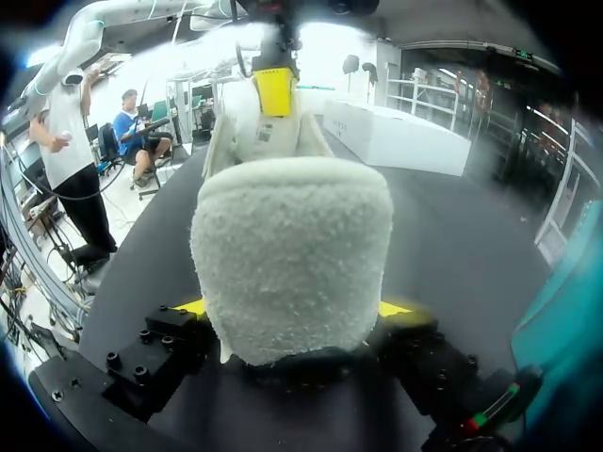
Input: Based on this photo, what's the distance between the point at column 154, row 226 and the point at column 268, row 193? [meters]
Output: 0.224 meters
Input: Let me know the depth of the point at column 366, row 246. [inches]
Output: 2.3 inches
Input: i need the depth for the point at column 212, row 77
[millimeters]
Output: 1288 millimeters
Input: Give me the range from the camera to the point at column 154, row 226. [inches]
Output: 7.9 inches
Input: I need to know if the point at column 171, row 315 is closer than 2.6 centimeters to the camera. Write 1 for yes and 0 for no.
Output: 0
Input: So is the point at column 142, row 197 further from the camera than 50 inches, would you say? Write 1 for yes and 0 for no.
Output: 1
